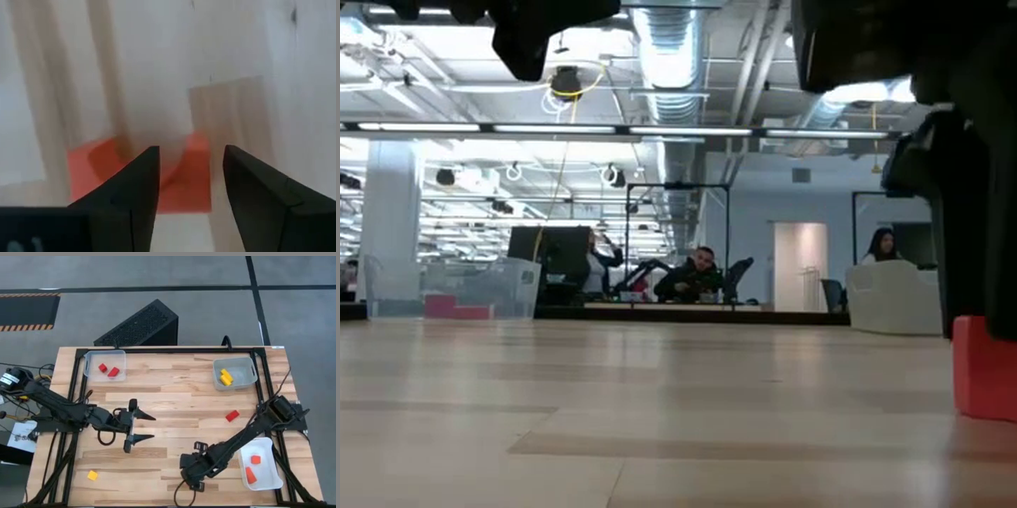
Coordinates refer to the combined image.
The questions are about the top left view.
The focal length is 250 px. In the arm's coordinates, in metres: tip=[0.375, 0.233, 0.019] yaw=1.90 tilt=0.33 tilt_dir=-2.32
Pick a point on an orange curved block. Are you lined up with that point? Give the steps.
Orange curved block: at (185, 176)
Where the gripper would land: (194, 155)
Offset right in the image: about -0.004 m
Offset up in the image: about -0.009 m
Image right, in the arm's axes = (cos(yaw), sin(yaw)) = (cos(1.90), sin(1.90)) = (-0.323, 0.946)
Image up, in the arm's axes = (-sin(yaw), cos(yaw)) = (-0.946, -0.323)
Move = offset right * image right + offset up * image up = -0.004 * (-0.323, 0.946) + (-0.009) * (-0.946, -0.323) = (0.010, -0.001) m
Goal = tip + move = (0.375, 0.233) + (0.010, -0.001) = (0.385, 0.232) m
Length of the move = sqrt(0.010^2 + (-0.001)^2) = 0.010 m
Lined up (within 0.02 m)? 0.010 < 0.02, so yes
